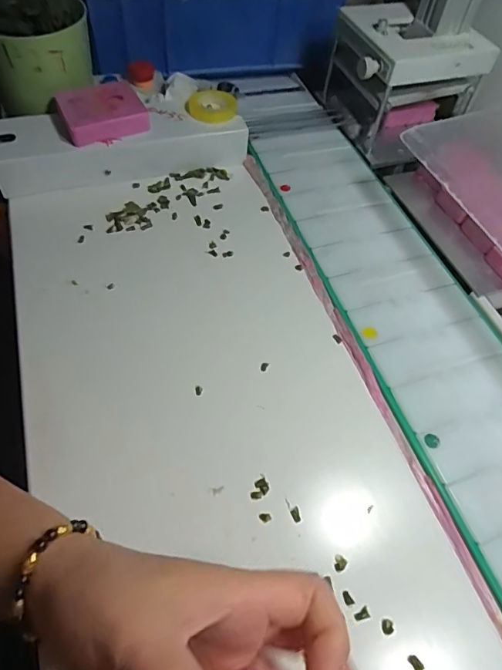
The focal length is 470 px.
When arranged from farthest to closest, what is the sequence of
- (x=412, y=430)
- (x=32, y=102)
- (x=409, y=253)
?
(x=32, y=102), (x=409, y=253), (x=412, y=430)

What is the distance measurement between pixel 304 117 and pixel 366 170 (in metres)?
0.115

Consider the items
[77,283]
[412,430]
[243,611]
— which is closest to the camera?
[243,611]

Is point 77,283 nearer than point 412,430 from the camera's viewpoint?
No

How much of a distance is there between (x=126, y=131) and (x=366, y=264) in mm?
270

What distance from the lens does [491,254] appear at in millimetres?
457

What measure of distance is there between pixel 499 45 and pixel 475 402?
39.2cm

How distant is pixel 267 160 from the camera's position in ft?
1.663

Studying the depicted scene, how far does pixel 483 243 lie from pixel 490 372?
15.2cm

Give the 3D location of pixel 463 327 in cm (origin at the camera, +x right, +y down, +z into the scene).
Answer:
(18.3, -0.8, 40.5)

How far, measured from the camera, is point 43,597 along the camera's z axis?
20.6cm

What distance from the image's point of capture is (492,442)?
0.349 m

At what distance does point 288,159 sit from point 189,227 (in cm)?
14.7

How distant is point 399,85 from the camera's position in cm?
47.1

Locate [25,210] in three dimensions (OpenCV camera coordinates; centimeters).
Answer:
(-22.5, -12.5, 45.5)

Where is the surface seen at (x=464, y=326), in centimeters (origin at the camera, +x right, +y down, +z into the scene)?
(18.3, -0.9, 40.5)

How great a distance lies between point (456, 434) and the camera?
0.350m

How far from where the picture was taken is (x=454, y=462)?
339 millimetres

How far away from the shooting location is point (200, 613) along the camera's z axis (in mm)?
196

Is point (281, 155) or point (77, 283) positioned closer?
point (77, 283)

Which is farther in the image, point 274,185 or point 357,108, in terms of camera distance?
point 357,108

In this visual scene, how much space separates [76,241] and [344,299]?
0.834ft

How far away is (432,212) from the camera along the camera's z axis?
53.5 cm
